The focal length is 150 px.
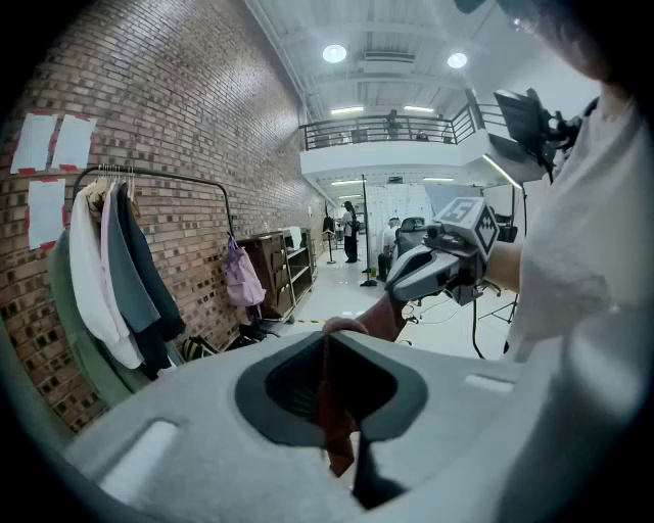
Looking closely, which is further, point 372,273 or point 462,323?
point 372,273

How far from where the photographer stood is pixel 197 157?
3.112ft

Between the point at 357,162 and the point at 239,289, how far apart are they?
151.37 inches

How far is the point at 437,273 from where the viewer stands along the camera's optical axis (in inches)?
7.04

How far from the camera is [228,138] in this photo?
1.252m

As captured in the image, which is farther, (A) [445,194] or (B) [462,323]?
(A) [445,194]

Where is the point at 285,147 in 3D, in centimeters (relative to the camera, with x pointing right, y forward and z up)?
(-85.2, 272.1, 228.2)

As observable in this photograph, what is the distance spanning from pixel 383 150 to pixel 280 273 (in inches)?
153.03

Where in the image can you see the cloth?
(334, 410)

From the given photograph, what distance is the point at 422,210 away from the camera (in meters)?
2.840

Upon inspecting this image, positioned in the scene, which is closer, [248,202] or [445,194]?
[248,202]

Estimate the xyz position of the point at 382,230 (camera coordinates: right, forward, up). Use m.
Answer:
(1.142, 3.038, 0.574)

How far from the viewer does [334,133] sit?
11.453 ft

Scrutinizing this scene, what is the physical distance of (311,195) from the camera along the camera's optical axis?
4575 mm

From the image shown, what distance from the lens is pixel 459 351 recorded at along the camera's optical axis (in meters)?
1.083

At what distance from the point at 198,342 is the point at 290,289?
1.122 metres

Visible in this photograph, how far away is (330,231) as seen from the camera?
4.240 meters

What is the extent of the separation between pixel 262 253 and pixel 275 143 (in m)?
2.231
